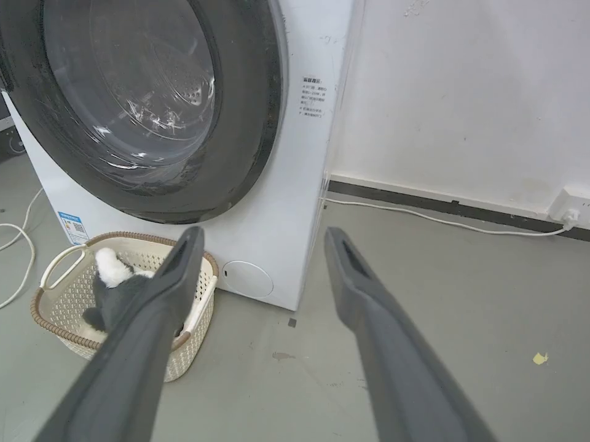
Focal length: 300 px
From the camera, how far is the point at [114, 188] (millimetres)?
~503 mm
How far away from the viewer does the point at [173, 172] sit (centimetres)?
~46.8 cm
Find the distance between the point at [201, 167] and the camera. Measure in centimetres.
~43.7 cm
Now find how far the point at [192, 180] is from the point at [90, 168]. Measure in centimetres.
~21.2 cm
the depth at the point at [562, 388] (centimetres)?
~62.5 cm
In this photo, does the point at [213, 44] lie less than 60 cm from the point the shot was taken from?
yes
